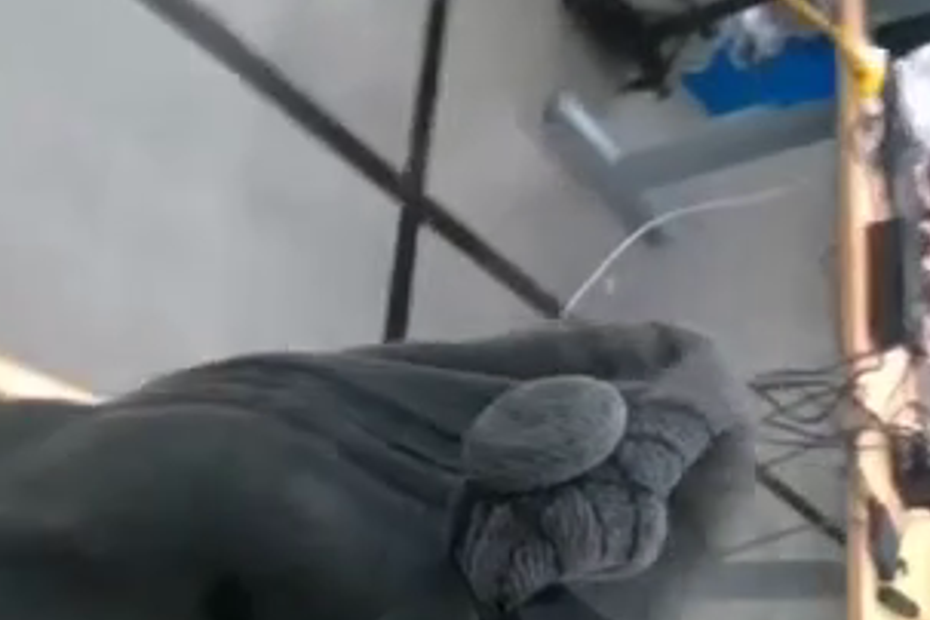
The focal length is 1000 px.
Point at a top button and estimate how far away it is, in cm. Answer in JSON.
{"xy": [547, 437], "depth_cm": 10.2}
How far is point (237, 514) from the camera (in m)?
0.115
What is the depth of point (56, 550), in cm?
11.8
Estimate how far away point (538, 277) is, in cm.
273.0
